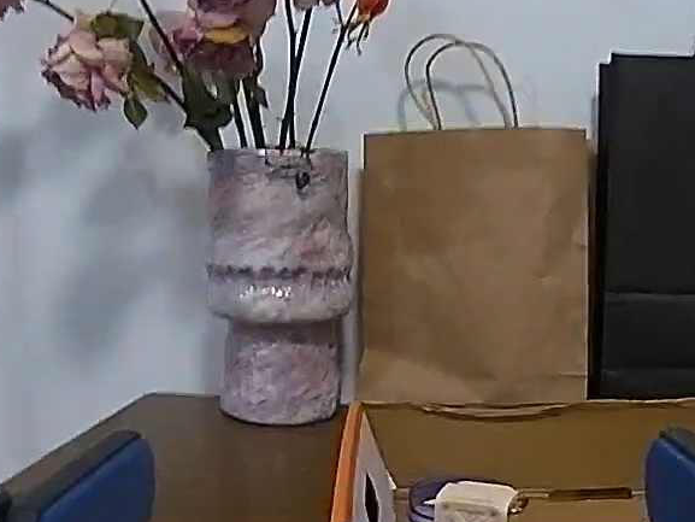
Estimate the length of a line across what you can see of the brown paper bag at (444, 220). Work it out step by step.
Actual size ≈ 20.5 cm
Opposite edges: (360, 220), (588, 222)
Size in pixels = √((588 - 360)² + (222 - 220)²) = 228 px
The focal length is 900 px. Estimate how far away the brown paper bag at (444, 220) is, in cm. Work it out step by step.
Depth = focal length · actual size / size in pixels = 900 · 20.5 / 228 = 80.9 cm
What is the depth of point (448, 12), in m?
0.833
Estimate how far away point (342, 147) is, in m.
0.852
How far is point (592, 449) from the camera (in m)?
0.582
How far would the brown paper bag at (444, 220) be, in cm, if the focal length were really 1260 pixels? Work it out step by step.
Depth = focal length · actual size / size in pixels = 1260 · 20.5 / 228 = 113.3 cm
